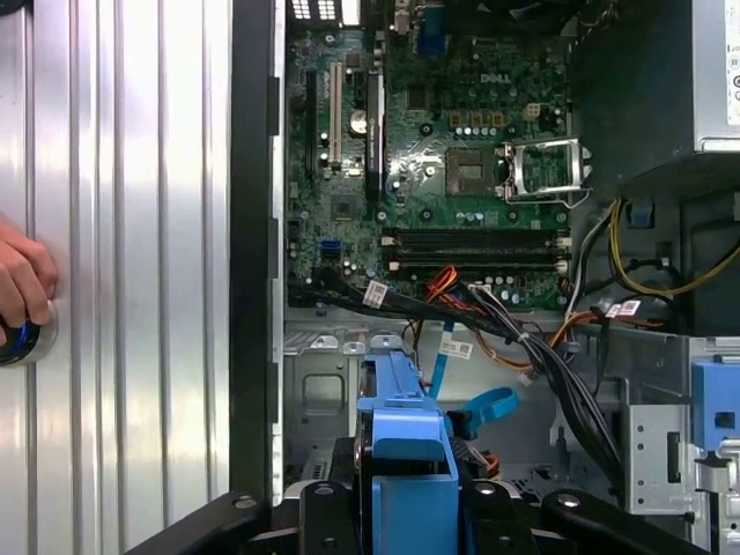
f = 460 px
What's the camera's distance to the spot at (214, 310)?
Roughly 412 millimetres from the viewpoint.
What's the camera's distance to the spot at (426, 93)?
Roughly 401 millimetres from the viewpoint.
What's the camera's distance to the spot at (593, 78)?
Roughly 373 millimetres from the viewpoint.
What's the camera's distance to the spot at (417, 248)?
Roughly 388 millimetres from the viewpoint.
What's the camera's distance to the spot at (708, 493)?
Roughly 253 millimetres from the viewpoint.
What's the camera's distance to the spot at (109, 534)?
Roughly 406 millimetres from the viewpoint.
